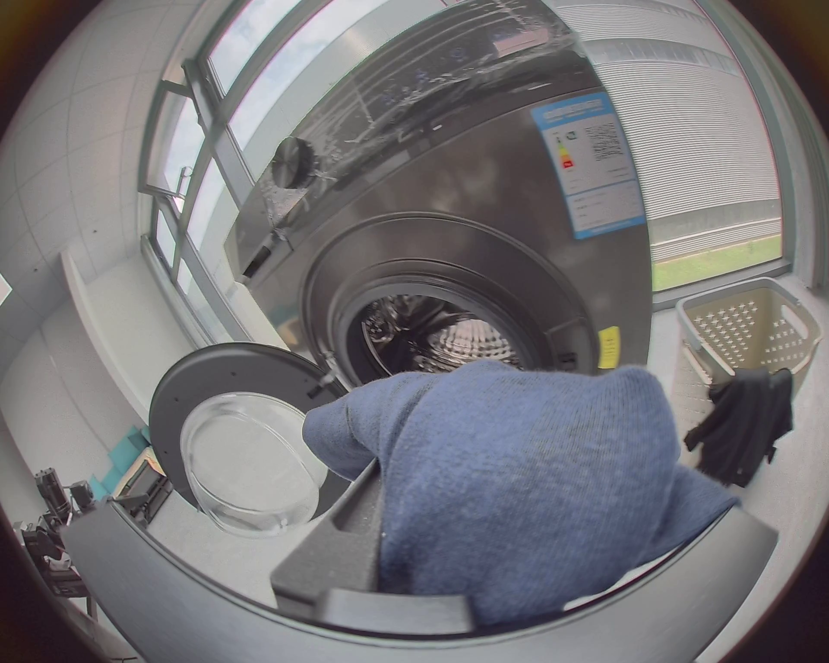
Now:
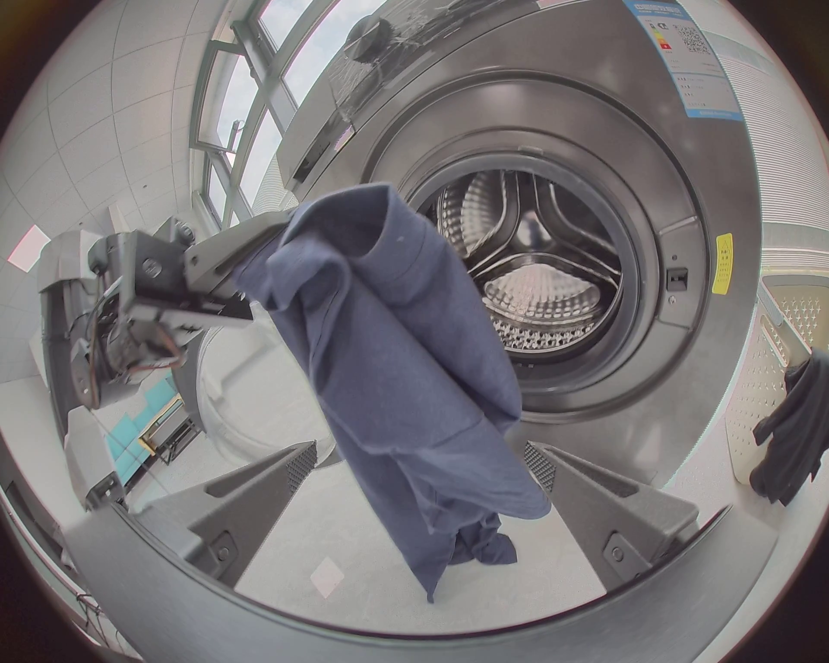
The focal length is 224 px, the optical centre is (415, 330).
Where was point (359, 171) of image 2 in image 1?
[300, 282]
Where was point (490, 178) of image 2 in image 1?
hidden
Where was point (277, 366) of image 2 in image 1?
[256, 447]
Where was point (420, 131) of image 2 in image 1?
[346, 256]
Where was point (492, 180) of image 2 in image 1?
hidden
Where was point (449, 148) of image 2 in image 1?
[371, 273]
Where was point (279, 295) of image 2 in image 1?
moved
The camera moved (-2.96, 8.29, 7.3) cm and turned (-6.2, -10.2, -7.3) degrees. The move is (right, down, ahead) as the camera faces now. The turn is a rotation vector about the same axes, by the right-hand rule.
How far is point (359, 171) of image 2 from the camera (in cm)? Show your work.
Match in image 1: (300, 282)
Lens distortion: too large to triangulate
Depth ≈ 24.9 cm
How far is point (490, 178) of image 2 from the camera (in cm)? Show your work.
Match in image 1: hidden, so can't triangulate
Depth ≈ 42.2 cm
